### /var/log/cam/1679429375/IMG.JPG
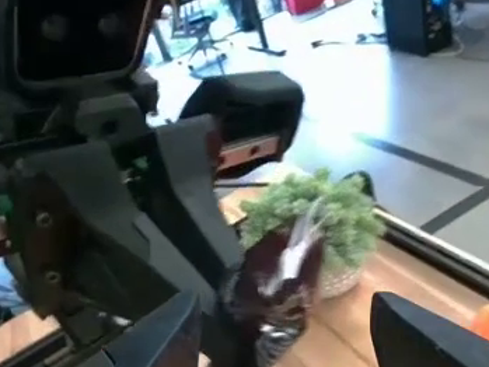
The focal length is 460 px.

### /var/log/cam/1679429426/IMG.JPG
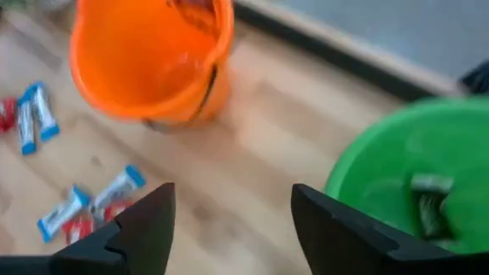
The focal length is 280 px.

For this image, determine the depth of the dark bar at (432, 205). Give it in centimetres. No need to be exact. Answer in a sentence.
It's roughly 27 cm from the lens.
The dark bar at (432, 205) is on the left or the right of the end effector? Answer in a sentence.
I'd say right.
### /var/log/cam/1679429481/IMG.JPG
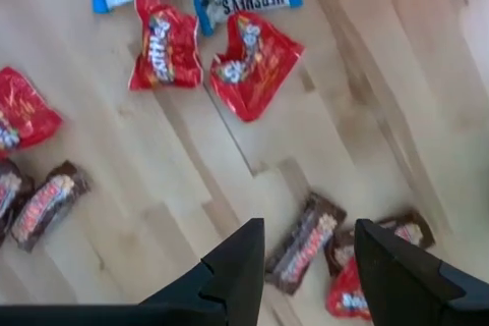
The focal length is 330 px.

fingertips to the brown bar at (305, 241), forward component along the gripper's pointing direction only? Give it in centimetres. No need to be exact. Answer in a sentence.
It's 16 cm.
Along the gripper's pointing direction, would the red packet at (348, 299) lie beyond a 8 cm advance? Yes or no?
Yes
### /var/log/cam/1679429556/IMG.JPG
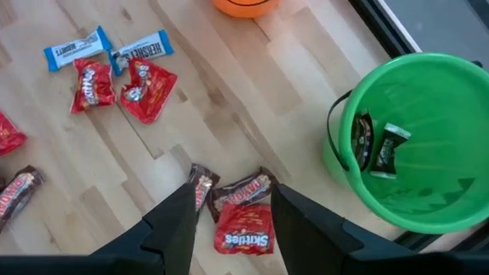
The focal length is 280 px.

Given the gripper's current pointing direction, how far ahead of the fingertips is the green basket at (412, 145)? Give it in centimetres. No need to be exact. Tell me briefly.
Still 24 cm.
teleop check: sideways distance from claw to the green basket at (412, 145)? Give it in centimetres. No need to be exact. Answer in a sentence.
That's 25 cm right.
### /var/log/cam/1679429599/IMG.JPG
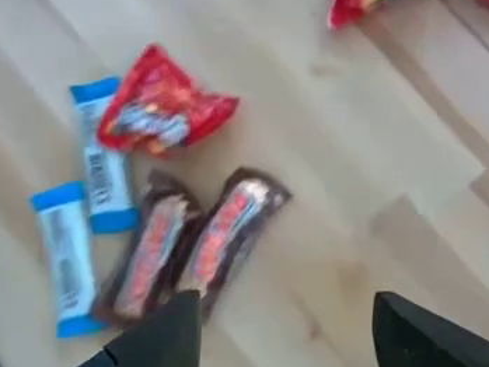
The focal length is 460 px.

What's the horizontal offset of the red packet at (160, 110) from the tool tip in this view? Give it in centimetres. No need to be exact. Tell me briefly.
Probably 7 cm left.
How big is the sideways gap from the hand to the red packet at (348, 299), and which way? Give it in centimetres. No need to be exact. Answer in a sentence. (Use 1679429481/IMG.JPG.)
It's 5 cm right.
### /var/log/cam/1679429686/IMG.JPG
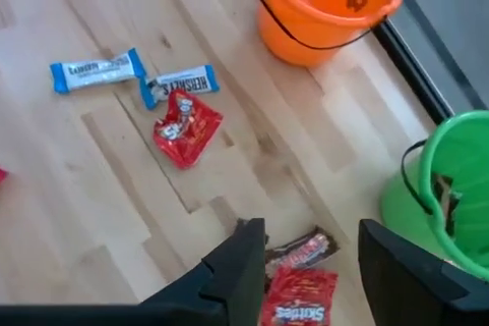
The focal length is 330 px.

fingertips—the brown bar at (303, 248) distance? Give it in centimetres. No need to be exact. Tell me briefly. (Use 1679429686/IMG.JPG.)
26 cm in a straight line.
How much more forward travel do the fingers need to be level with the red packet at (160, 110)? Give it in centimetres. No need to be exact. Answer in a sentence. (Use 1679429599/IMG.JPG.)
The red packet at (160, 110) is 18 cm ahead.
